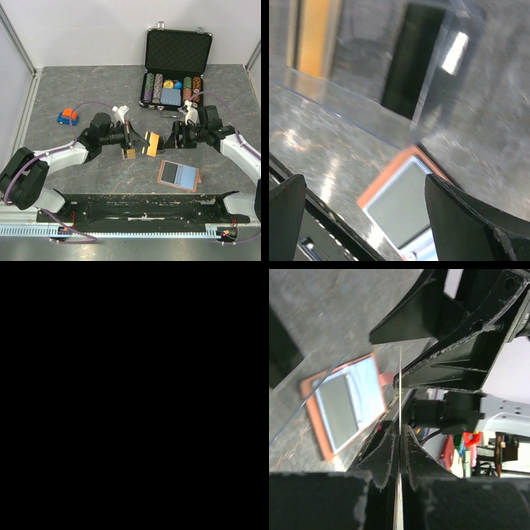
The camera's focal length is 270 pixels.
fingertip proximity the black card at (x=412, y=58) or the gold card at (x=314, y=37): the black card
